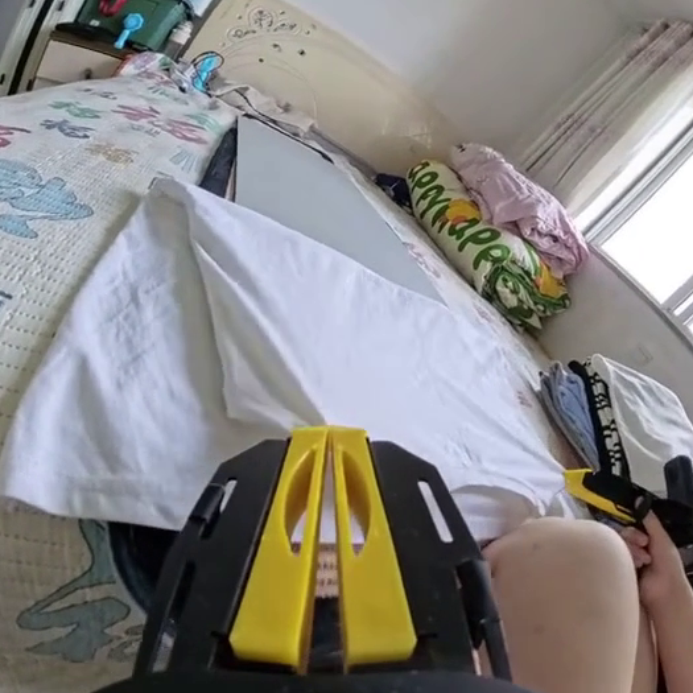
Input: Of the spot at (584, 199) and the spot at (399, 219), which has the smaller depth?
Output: spot at (399, 219)
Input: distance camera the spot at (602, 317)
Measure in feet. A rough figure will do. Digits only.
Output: 8
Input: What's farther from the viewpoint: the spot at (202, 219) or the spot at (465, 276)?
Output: spot at (465, 276)
